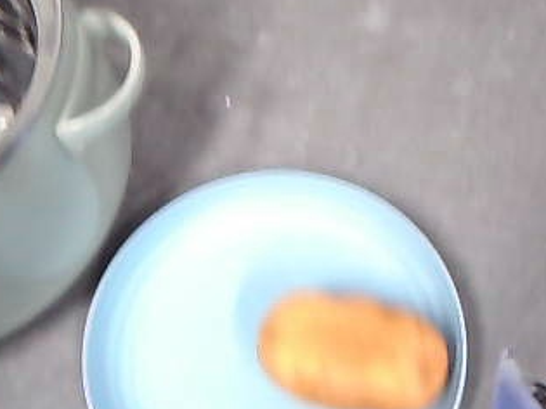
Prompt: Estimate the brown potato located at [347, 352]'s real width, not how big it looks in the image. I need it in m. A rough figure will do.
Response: It's about 0.05 meters across.

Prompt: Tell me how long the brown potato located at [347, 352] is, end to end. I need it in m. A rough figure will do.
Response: around 0.09 meters

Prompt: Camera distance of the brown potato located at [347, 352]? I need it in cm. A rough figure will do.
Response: Estimated at 36 centimeters.

